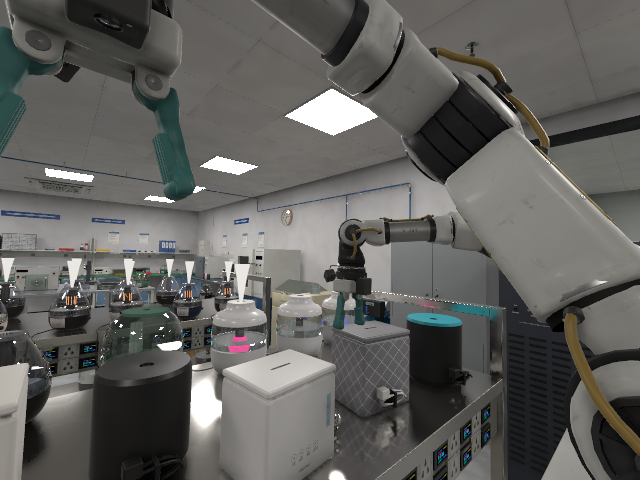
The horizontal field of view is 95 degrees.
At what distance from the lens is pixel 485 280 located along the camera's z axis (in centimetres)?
232.6

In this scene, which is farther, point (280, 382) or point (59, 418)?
point (59, 418)

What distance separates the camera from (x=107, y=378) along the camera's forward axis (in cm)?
47.4

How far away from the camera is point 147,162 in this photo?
12.964 feet

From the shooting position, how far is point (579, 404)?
0.179 meters

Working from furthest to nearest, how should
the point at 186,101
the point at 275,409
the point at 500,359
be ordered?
the point at 186,101 → the point at 500,359 → the point at 275,409

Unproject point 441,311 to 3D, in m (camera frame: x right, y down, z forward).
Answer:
(1.073, 0.631, 2.579)

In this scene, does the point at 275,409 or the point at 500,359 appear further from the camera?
the point at 500,359

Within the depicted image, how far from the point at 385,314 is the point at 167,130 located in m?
3.253

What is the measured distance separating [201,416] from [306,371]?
0.348 meters

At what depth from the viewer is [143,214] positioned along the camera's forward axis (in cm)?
768.7

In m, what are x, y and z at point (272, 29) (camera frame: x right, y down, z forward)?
(-0.253, -1.122, 1.557)

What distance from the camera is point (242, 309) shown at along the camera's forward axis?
3.106 ft

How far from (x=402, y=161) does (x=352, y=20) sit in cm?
348.9

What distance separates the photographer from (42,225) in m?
6.400

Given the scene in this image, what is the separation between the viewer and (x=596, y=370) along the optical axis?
0.174 meters

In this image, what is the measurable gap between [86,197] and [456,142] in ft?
28.011

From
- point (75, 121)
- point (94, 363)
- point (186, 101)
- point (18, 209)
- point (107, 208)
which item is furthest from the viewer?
point (107, 208)

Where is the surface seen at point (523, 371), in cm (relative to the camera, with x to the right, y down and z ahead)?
(125.6, 81.2, 180.3)

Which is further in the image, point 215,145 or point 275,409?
point 215,145

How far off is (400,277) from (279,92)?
1.978m

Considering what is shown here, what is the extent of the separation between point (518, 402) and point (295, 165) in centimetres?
331.5

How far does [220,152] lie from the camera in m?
3.492
